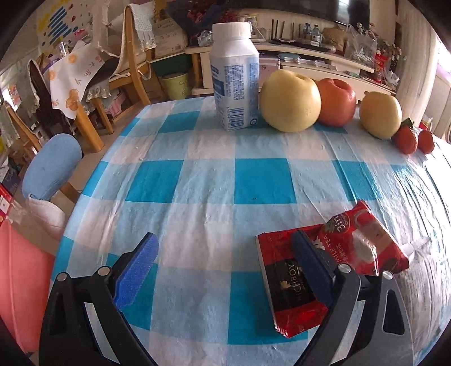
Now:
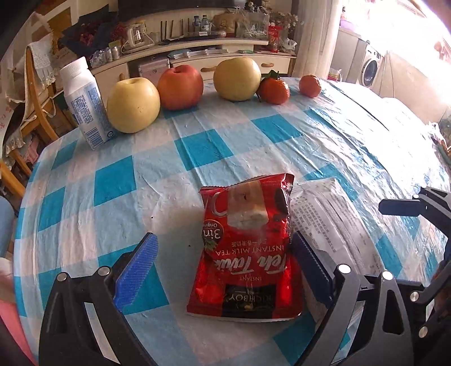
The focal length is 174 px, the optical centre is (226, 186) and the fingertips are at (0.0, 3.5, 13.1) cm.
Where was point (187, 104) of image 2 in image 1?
[338, 123]
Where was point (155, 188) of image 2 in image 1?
[319, 209]
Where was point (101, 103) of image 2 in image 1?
[257, 84]
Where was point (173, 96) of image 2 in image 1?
[329, 110]
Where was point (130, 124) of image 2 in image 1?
[290, 122]
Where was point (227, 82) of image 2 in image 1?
[374, 115]
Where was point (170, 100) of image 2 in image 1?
[325, 112]
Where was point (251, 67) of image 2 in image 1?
[397, 109]
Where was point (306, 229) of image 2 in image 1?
[416, 290]
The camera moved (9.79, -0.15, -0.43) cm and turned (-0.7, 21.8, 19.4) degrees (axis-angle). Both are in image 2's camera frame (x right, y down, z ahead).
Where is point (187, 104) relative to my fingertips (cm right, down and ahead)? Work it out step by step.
Match in image 1: (338, 123)
Lens distortion: too large to triangulate
Depth by eye: about 23.8 cm
Right of the camera: about -6.0 cm
Down from the camera: about -12.4 cm
Offset = (right, down, depth) - fingertips = (-6.0, -12.4, 23.8) - (0.0, 3.5, 13.1) = (-6.0, -15.9, 10.7) cm
Between the fingers? no
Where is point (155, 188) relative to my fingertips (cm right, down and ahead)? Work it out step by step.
Match in image 1: (319, 209)
Lens distortion: too large to triangulate
Depth by eye: about 16.2 cm
Right of the camera: about -7.1 cm
Down from the camera: about 0.2 cm
Offset = (right, down, depth) - fingertips = (-7.1, 0.2, 16.2) - (0.0, 3.5, 13.1) = (-7.1, -3.3, 3.1) cm
Between the fingers? no
